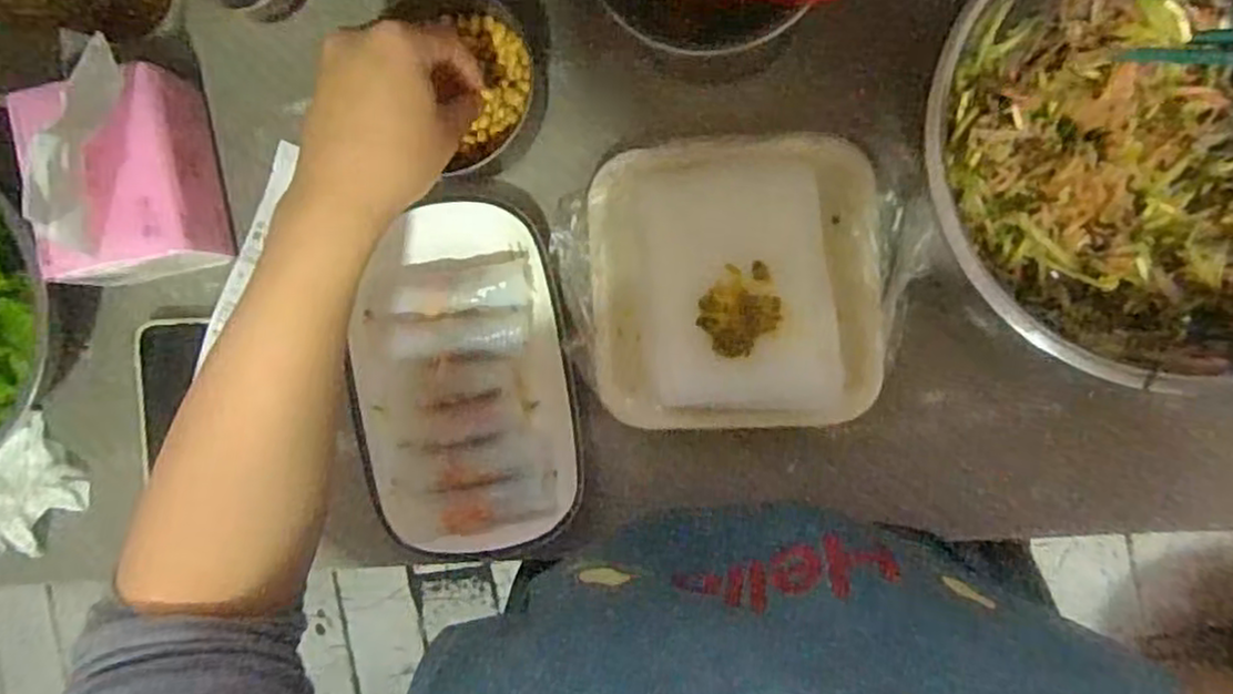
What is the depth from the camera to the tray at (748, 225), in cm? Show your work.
Edge pixels: (588, 280), (880, 280)
Physical size across the line of sight ≈ 15.4 cm
Size in the image = 880 - 588 = 292 px
Focal length ≈ 790 px
Depth = focal length · physical size / size in the image = 790 · 15.4 / 292 = 41.7 cm
